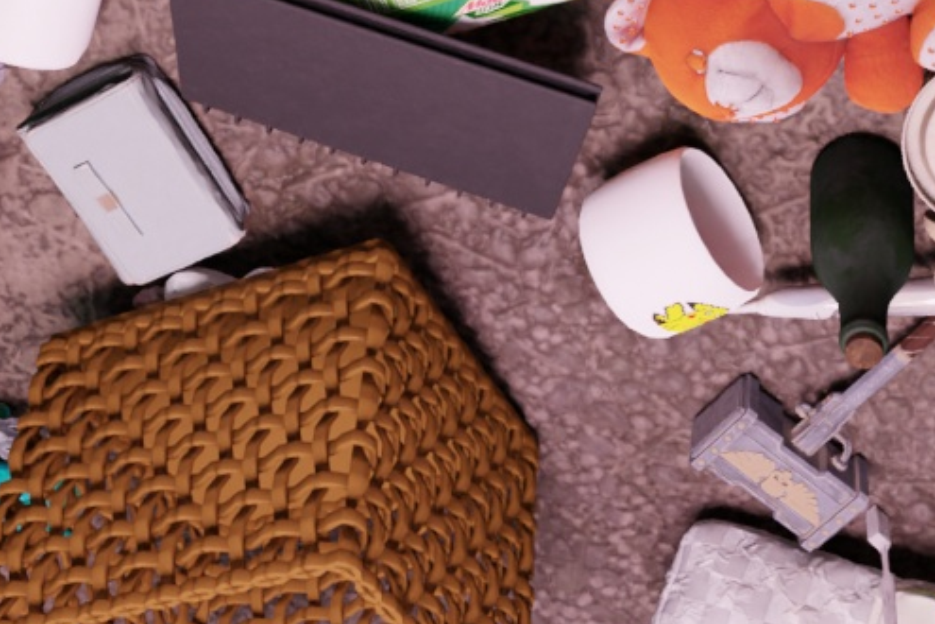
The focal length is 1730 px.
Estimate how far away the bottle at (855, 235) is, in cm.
89.1
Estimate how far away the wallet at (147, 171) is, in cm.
105.6
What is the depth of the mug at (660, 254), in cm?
96.8
